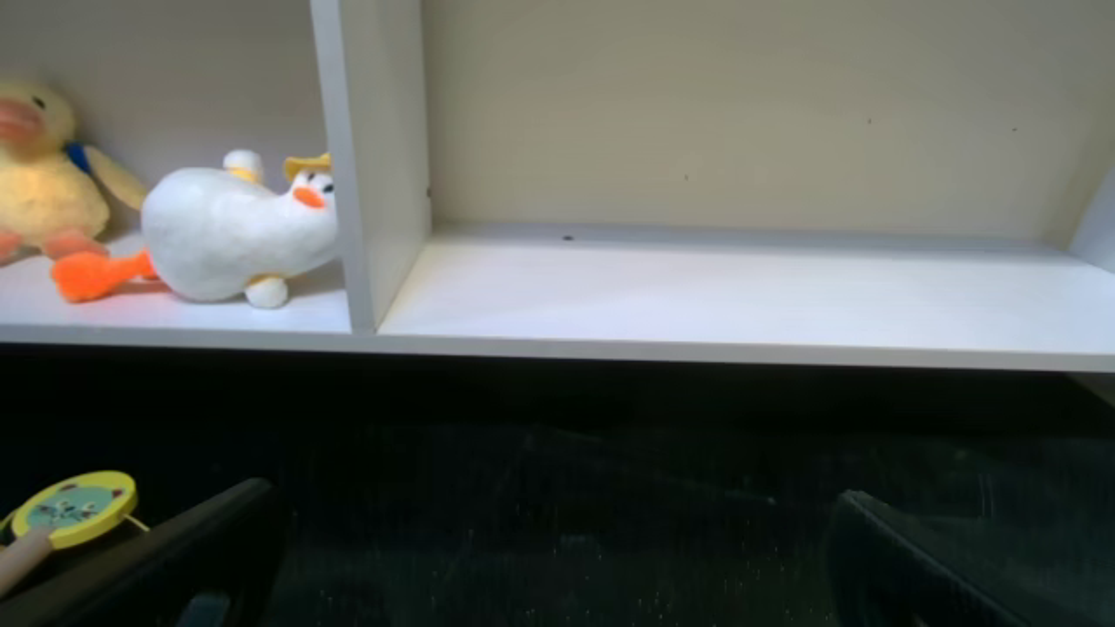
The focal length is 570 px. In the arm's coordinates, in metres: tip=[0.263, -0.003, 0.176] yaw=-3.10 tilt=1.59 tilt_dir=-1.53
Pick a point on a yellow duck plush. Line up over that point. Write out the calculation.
Yellow duck plush: at (53, 201)
Going straight down, the gripper lands: below the picture
Gap right in the picture: about -0.340 m
Gap up in the picture: about 0.291 m
Picture right, in the arm's axes = (cos(yaw), sin(yaw)) = (cos(-3.10), sin(-3.10)) = (-0.999, -0.042)
Picture up, in the arm's axes = (-sin(yaw), cos(yaw)) = (0.042, -0.999)
Move = gap right * picture right + gap up * picture up = -0.340 * (-0.999, -0.042) + 0.291 * (0.042, -0.999) = (0.352, -0.276) m
New position = tip + move = (0.263, -0.003) + (0.352, -0.276) = (0.615, -0.279) m
Distance to move = sqrt(0.352^2 + (-0.276)^2) = 0.447 m
Lined up already (within 0.02 m)? 0.447 >= 0.02, so no
